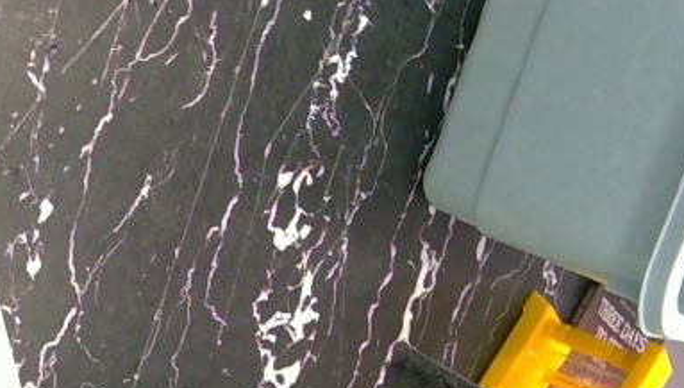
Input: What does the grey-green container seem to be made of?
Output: Plastic
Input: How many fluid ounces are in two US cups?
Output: 16 fluid ounces
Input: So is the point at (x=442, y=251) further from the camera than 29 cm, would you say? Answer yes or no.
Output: yes
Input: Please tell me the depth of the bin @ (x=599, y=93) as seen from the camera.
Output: 38.1 cm
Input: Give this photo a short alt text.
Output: Grey-green container on a dark, white-veined surface
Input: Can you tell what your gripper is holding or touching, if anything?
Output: Not clear from this view
